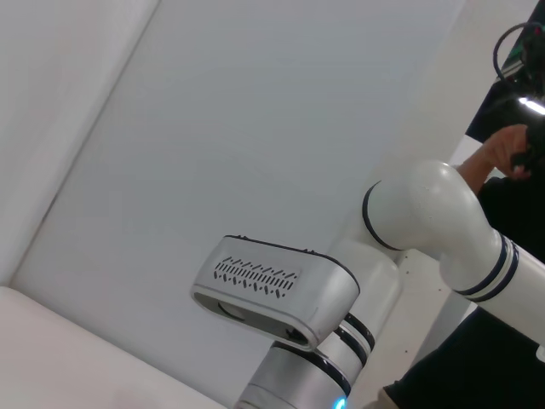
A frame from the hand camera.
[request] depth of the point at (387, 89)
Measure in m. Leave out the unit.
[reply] 0.729
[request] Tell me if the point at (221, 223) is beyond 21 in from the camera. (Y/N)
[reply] Y.
